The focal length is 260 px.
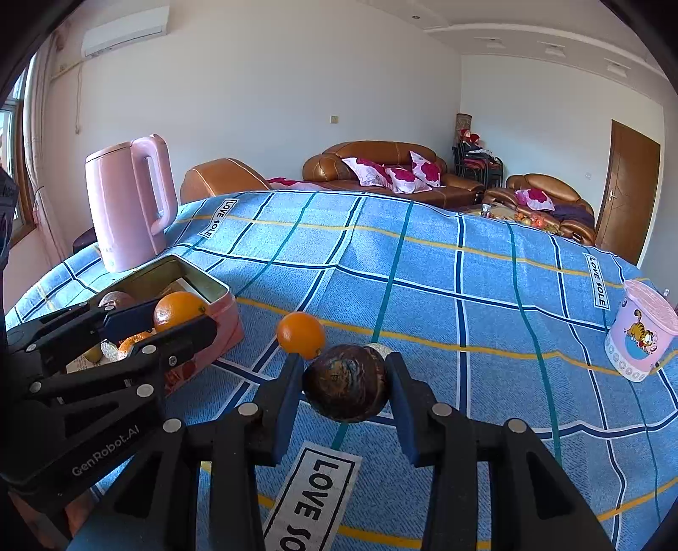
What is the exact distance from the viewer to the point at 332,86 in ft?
6.87

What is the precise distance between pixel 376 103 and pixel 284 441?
3.33 meters

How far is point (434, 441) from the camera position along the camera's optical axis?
6.4 cm

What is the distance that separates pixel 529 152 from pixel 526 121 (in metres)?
0.50

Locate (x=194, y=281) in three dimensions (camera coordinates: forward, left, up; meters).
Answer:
(0.259, 0.166, 0.011)

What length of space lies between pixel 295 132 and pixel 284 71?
0.67 meters

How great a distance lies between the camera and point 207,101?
1542 mm

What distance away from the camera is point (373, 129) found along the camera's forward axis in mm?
2634

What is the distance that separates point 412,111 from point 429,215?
3.48 metres

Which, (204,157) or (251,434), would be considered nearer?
(251,434)

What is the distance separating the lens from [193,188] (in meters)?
1.15

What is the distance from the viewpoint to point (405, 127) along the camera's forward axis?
2852 millimetres

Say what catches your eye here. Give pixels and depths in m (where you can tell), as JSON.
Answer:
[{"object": "pink cartoon cup", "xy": [641, 338]}, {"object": "dark brown passion fruit", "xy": [345, 382], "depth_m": 0.103}]

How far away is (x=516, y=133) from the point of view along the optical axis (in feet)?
8.83

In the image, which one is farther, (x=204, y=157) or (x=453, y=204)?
(x=453, y=204)

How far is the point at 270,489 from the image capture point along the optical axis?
112 mm

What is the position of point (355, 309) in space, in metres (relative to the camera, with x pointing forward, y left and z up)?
(0.245, -0.013, -0.016)

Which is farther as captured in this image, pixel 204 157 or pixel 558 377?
pixel 204 157
